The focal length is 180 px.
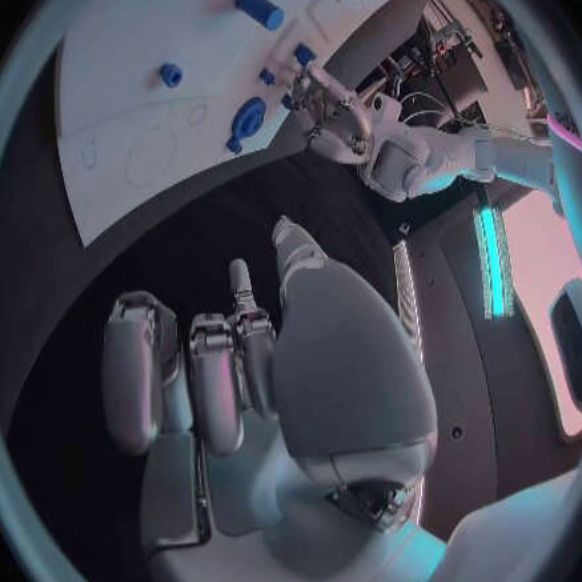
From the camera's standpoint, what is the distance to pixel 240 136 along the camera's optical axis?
9.25 inches

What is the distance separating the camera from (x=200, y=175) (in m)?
0.266

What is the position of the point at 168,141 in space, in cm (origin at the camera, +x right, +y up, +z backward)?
(-13.3, 13.1, -14.3)

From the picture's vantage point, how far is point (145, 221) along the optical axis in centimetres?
21.2

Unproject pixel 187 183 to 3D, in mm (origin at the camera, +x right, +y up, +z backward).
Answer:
(-172, 144, -249)

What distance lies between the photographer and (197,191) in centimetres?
29.5

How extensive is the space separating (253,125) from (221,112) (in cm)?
6.5

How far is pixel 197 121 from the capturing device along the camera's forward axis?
158 mm

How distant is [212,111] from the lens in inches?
6.45

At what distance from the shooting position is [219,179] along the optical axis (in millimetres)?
335

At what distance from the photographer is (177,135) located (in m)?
0.148

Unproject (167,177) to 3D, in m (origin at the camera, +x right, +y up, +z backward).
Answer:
(-0.161, 0.119, -0.184)

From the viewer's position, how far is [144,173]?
0.143m
